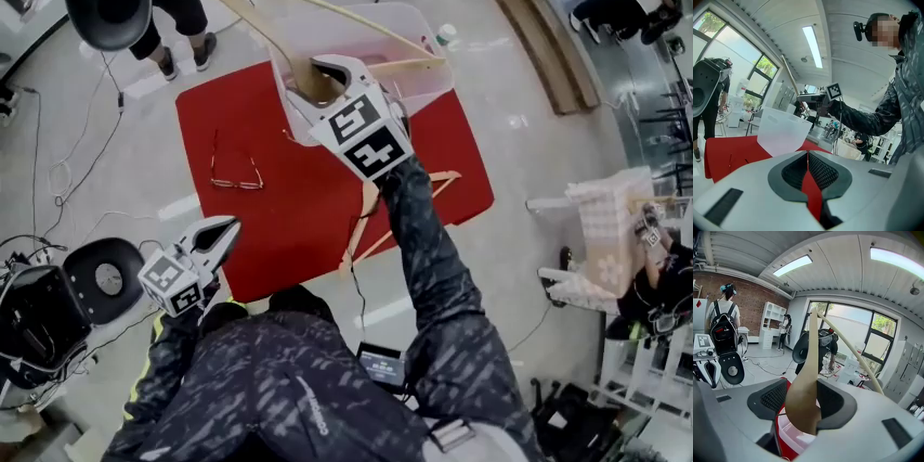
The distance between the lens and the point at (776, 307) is two hundred sixty-nine centimetres.
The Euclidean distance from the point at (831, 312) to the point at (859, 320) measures one hundred eleven centimetres.
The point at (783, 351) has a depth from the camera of three hundred three centimetres.
